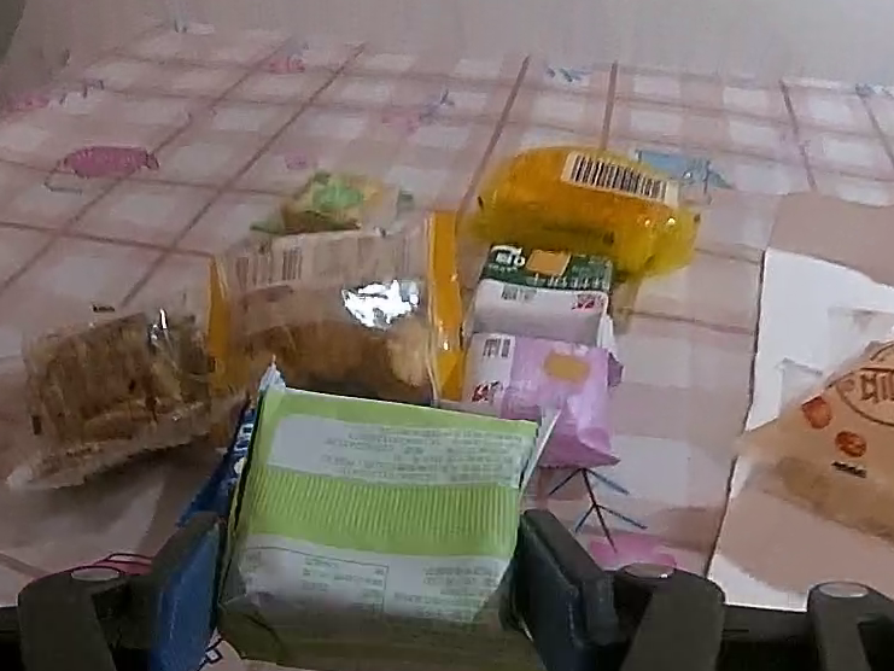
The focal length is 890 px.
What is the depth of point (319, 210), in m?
0.422
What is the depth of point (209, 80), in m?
0.620
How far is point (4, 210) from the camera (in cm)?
46.1
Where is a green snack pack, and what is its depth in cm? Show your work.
Location: (386, 505)
Edges: (228, 520), (514, 547)
Apparent size = √((514 − 228)² + (547 − 520)²) = 287 px
True size ≈ 4.1 cm
Distance from the camera = focal length × true size / apparent size = 890 × 4.1 / 287 = 12.7 cm
